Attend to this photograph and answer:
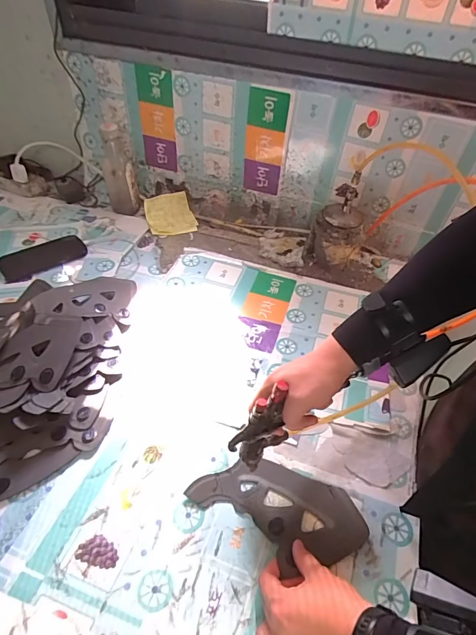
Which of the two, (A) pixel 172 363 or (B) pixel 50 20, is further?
(B) pixel 50 20

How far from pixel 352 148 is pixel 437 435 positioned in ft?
2.00

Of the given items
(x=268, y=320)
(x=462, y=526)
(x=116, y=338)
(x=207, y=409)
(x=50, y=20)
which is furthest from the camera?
(x=50, y=20)

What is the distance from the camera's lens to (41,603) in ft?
1.37

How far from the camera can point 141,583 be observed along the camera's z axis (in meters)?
0.43

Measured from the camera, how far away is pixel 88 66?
89.0cm

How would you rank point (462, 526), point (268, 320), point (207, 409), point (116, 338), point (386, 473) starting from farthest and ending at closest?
1. point (268, 320)
2. point (116, 338)
3. point (207, 409)
4. point (386, 473)
5. point (462, 526)

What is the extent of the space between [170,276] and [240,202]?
292 millimetres

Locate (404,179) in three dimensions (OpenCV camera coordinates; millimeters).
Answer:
(356, -293, 788)

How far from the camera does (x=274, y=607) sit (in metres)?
0.37

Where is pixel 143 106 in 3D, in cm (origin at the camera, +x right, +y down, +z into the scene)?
(-21.6, -49.1, 90.5)

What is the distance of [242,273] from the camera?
0.83 m

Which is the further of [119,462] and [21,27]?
[21,27]

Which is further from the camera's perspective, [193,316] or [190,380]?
[193,316]

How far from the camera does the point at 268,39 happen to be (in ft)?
2.40

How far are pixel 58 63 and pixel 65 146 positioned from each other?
191 mm

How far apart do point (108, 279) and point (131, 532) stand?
0.47m

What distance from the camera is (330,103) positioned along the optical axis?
2.477 feet

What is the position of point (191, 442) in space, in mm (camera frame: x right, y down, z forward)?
(-67, 187, 556)

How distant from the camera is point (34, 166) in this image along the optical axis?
1.11m

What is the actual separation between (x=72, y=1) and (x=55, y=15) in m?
0.05

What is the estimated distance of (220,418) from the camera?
586 mm

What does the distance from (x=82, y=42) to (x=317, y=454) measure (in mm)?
977
